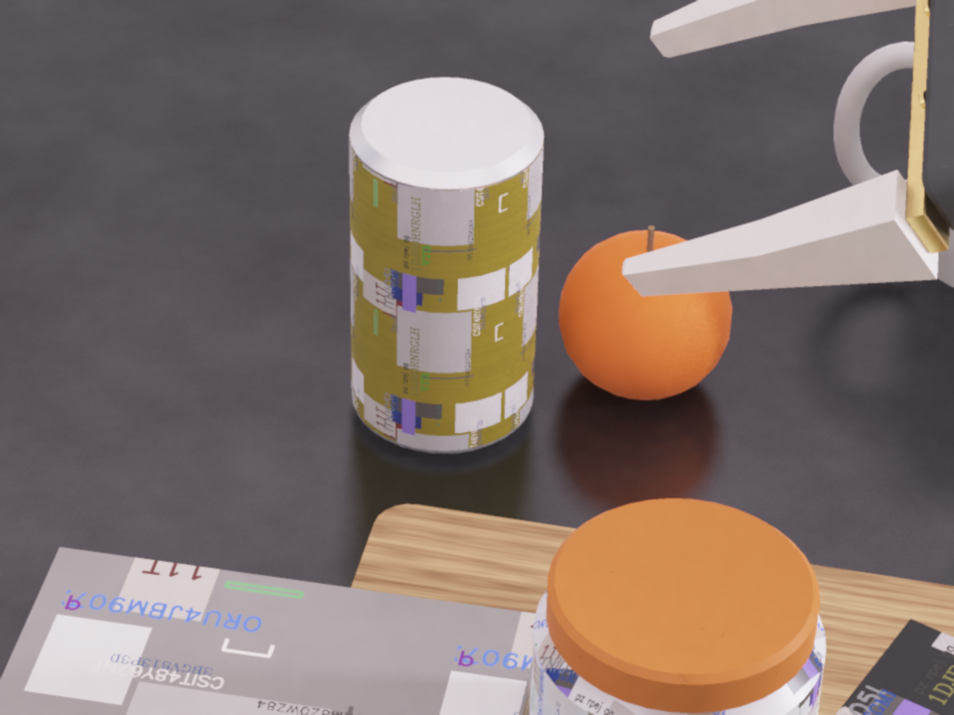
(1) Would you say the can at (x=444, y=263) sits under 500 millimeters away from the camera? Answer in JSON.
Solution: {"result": false}
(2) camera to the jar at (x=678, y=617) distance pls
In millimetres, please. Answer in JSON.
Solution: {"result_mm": 801}
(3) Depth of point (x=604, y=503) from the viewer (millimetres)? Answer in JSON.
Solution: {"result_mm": 1001}
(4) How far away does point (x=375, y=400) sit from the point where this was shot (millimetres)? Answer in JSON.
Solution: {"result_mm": 1014}
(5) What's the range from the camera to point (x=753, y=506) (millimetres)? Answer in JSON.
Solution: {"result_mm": 1002}
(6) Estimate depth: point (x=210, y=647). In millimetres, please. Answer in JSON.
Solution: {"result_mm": 907}
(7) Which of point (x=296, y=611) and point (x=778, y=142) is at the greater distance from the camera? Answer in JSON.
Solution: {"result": "point (x=778, y=142)"}
